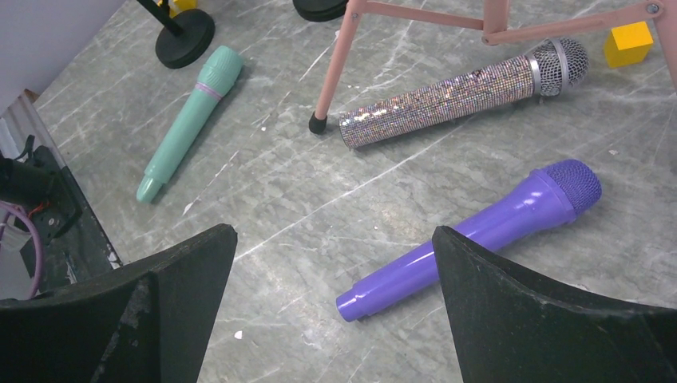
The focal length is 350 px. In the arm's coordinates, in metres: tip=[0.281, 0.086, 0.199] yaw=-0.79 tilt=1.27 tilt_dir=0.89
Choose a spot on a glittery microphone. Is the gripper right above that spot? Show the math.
Glittery microphone: at (546, 71)
Going straight down, the gripper lands at: (405, 280)
Gap right in the picture ~ 0.136 m
Gap up in the picture ~ 0.169 m
Picture right, in the arm's axes = (cos(yaw), sin(yaw)) = (cos(-0.79), sin(-0.79)) = (0.704, -0.710)
Picture up, in the arm's axes = (-sin(yaw), cos(yaw)) = (0.710, 0.704)
Move = gap right * picture right + gap up * picture up = 0.136 * (0.704, -0.710) + 0.169 * (0.710, 0.704) = (0.216, 0.022) m
New position = tip + move = (0.281, 0.086) + (0.216, 0.022) = (0.497, 0.108) m
Length of the move = sqrt(0.216**2 + 0.022**2) = 0.217 m
Lined up (within 0.02 m)? 0.217 >= 0.02, so no
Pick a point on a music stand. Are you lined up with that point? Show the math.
Music stand: at (563, 29)
Going straight down, the gripper lands at: (405, 280)
Gap right in the picture ~ 0.139 m
Gap up in the picture ~ 0.163 m
Picture right, in the arm's axes = (cos(yaw), sin(yaw)) = (cos(-0.79), sin(-0.79)) = (0.704, -0.710)
Picture up, in the arm's axes = (-sin(yaw), cos(yaw)) = (0.710, 0.704)
Move = gap right * picture right + gap up * picture up = 0.139 * (0.704, -0.710) + 0.163 * (0.710, 0.704) = (0.214, 0.016) m
New position = tip + move = (0.281, 0.086) + (0.214, 0.016) = (0.495, 0.102) m
Length of the move = sqrt(0.214**2 + 0.016**2) = 0.215 m
Lined up (within 0.02 m)? 0.215 >= 0.02, so no
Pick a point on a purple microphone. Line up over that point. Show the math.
Purple microphone: at (558, 191)
Going straight down, the gripper lands at: (405, 280)
Gap right in the picture ~ 0.123 m
Gap up in the picture ~ 0.057 m
Picture right, in the arm's axes = (cos(yaw), sin(yaw)) = (cos(-0.79), sin(-0.79)) = (0.704, -0.710)
Picture up, in the arm's axes = (-sin(yaw), cos(yaw)) = (0.710, 0.704)
Move = gap right * picture right + gap up * picture up = 0.123 * (0.704, -0.710) + 0.057 * (0.710, 0.704) = (0.127, -0.047) m
New position = tip + move = (0.281, 0.086) + (0.127, -0.047) = (0.408, 0.039) m
Length of the move = sqrt(0.127**2 + (-0.047)**2) = 0.135 m
Lined up before moving (within 0.02 m)? 0.135 >= 0.02, so no
